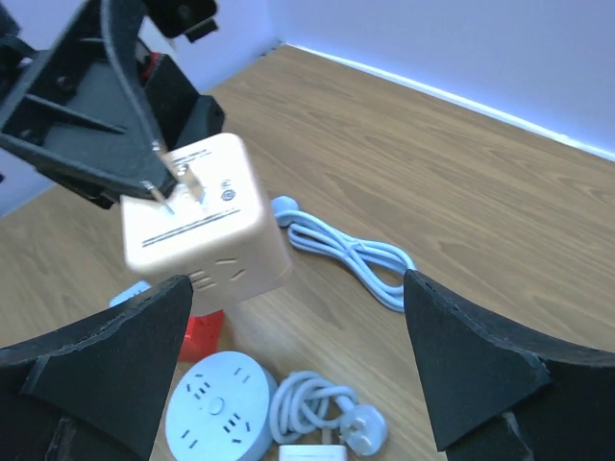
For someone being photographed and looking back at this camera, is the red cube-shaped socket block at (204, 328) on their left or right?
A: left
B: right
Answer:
B: right
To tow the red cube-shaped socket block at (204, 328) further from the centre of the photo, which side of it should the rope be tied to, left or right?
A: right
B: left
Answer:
B: left
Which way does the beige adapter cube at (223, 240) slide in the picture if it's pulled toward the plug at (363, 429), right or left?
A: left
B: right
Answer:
B: right
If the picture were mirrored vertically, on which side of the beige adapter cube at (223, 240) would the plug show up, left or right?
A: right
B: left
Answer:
A: right
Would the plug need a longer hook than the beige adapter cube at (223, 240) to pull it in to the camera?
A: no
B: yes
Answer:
B: yes
